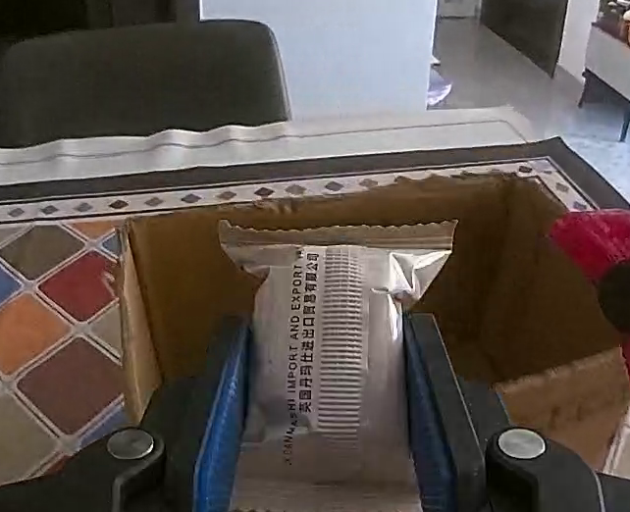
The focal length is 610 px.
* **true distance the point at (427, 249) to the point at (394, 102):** 150.8 cm
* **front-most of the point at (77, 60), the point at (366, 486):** the point at (366, 486)
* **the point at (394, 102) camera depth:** 158.1 cm
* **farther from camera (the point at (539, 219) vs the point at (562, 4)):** the point at (562, 4)
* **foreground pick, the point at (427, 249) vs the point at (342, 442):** the point at (342, 442)
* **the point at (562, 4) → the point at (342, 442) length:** 309.1 cm
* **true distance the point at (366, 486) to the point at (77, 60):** 69.7 cm
